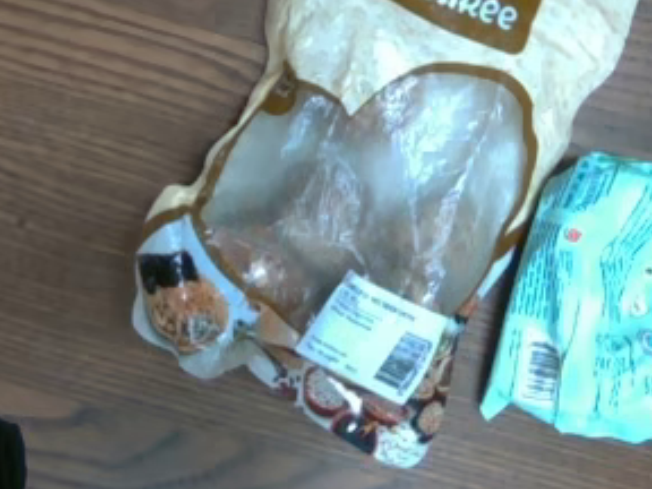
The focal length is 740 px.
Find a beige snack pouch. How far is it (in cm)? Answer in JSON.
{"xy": [322, 259], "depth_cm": 27.4}
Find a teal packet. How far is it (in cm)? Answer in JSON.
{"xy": [635, 218], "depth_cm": 28.5}
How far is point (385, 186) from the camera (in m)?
0.28
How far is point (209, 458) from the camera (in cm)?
30.5
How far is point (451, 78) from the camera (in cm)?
28.3
